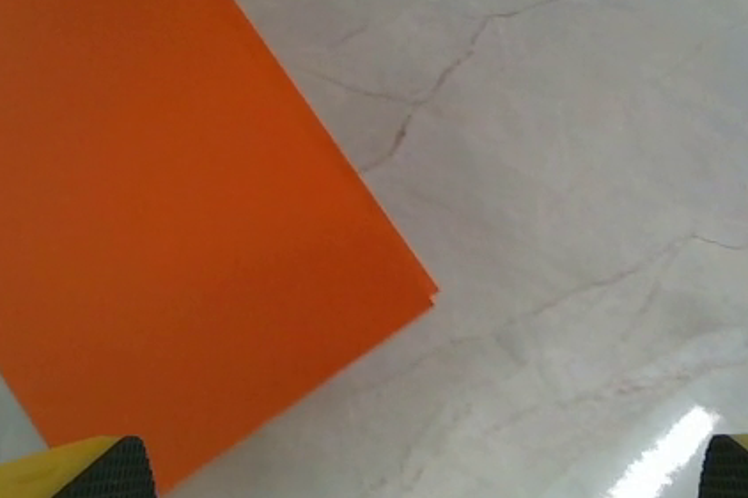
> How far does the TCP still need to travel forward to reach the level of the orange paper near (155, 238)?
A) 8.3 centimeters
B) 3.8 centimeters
A
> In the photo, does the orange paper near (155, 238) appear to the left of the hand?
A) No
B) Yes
B
